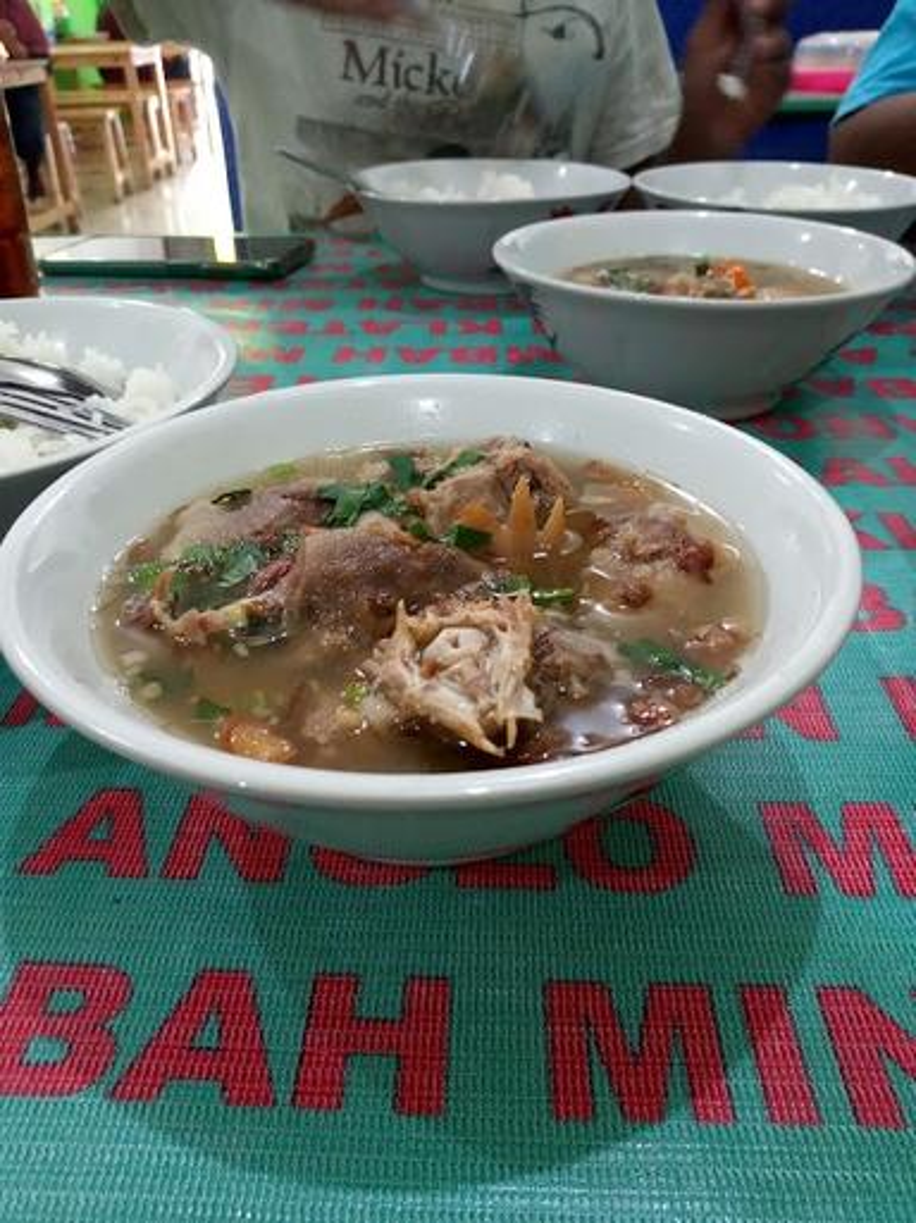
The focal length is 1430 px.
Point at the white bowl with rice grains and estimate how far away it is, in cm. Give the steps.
Location: (475, 210)
Edges: (378, 225), (628, 184)
Apparent size = sqrt((628 - 378)^2 + (225 - 184)^2) = 253 px
Real size: about 14.4 cm
Distance from the camera = focal length * real size / apparent size = 1430 * 14.4 / 253 = 81.4 cm
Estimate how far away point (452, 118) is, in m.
0.99
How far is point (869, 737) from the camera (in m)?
0.49
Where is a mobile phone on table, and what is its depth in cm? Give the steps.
Location: (177, 256)
Edges: (36, 258), (313, 253)
Apparent size = sqrt((313 - 36)^2 + (258 - 253)^2) = 277 px
Real size: about 16.5 cm
Distance from the camera = focal length * real size / apparent size = 1430 * 16.5 / 277 = 85.2 cm
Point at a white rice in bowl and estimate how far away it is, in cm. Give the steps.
Location: (807, 196)
Edges: (719, 201), (879, 196)
Apparent size = sqrt((879 - 719)^2 + (201 - 196)^2) = 160 px
Real size: about 9.6 cm
Distance from the camera = focal length * real size / apparent size = 1430 * 9.6 / 160 = 85.8 cm
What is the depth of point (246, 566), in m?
0.51
